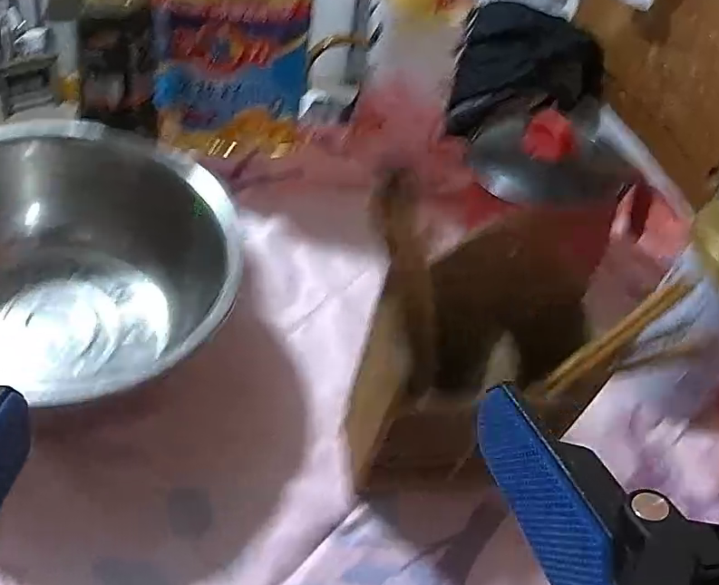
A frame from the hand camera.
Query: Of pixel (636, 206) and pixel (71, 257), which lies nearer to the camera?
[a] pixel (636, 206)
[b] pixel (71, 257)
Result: b
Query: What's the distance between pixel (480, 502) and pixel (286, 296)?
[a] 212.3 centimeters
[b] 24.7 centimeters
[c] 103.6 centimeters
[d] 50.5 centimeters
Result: b
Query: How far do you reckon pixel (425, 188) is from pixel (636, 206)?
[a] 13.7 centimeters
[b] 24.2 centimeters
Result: b
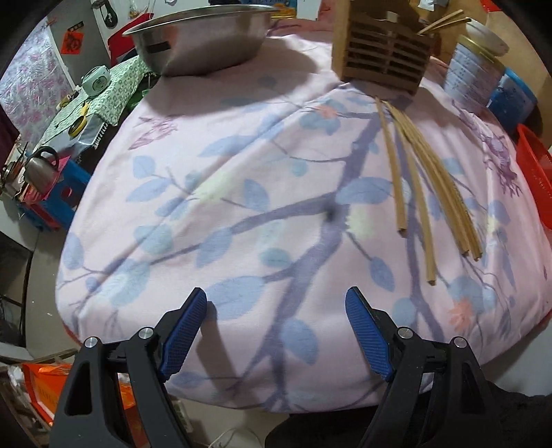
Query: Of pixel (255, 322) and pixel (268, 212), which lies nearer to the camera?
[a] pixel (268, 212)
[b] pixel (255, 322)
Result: b
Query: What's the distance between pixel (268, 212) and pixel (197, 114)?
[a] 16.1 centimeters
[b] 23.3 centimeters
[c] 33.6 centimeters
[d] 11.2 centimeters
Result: a
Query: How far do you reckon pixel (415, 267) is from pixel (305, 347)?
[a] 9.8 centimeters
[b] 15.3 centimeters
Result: a
